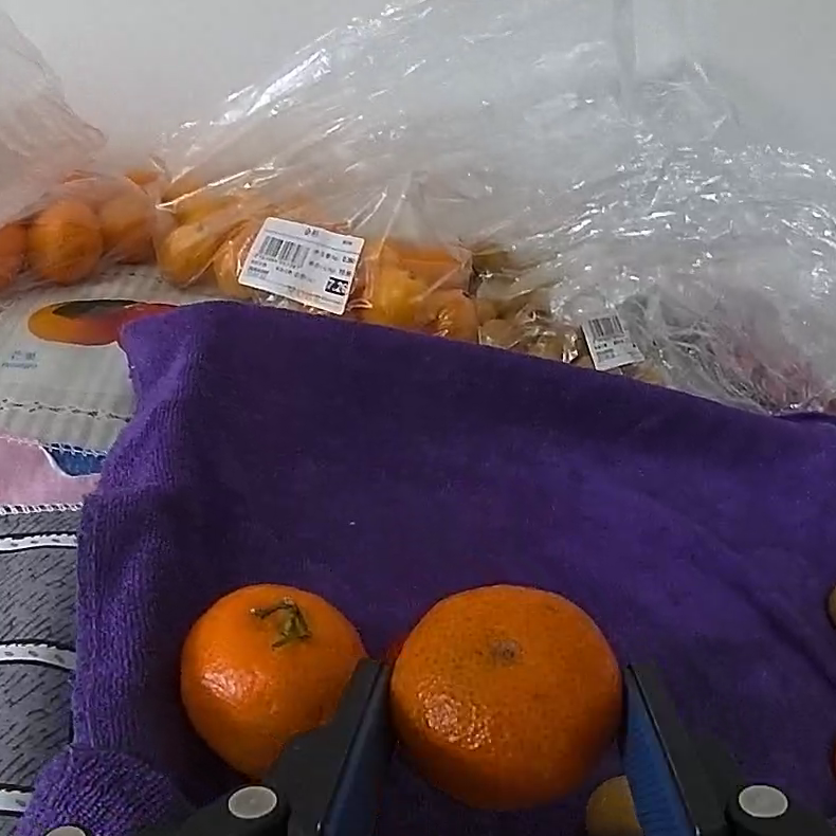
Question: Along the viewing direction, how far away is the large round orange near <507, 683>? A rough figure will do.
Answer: approximately 103 mm

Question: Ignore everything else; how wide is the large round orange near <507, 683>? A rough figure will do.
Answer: approximately 39 mm

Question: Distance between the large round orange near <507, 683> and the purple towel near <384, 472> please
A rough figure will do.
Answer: approximately 136 mm

